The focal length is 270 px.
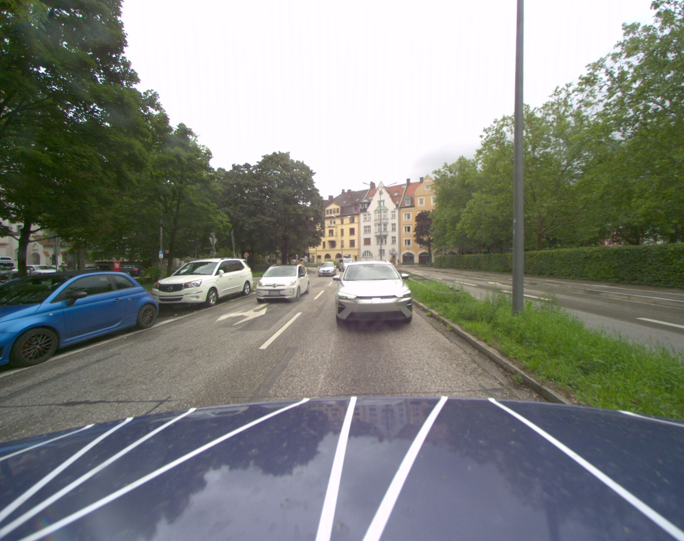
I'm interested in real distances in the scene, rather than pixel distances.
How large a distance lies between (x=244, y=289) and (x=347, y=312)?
844 centimetres

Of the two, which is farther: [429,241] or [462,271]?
[429,241]

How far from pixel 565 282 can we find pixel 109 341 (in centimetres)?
2046

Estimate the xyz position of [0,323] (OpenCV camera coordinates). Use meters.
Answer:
(-5.18, 0.80, 4.37)

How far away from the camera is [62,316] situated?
5.04 meters

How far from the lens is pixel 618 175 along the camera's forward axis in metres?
15.6

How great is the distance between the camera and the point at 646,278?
1169cm

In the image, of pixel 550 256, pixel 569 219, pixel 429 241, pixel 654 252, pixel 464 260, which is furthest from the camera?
pixel 429 241

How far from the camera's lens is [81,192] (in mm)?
8718

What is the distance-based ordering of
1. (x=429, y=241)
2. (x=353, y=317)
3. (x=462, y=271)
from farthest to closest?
(x=429, y=241) > (x=462, y=271) > (x=353, y=317)

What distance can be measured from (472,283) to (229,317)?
1497 cm

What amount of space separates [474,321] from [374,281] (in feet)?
10.0

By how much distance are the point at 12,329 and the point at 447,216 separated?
3401 cm

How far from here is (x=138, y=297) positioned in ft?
22.3

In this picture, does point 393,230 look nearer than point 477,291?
No

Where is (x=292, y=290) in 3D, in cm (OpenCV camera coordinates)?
(-182, 75, 1028)

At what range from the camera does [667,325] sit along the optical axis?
6165 mm

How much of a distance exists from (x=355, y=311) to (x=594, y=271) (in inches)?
648

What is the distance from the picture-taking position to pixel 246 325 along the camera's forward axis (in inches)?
296

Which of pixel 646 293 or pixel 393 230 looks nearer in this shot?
pixel 646 293

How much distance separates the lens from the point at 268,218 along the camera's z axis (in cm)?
3126

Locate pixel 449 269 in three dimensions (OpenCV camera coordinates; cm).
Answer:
(1392, -15, 3377)

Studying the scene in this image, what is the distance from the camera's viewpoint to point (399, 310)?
5636mm
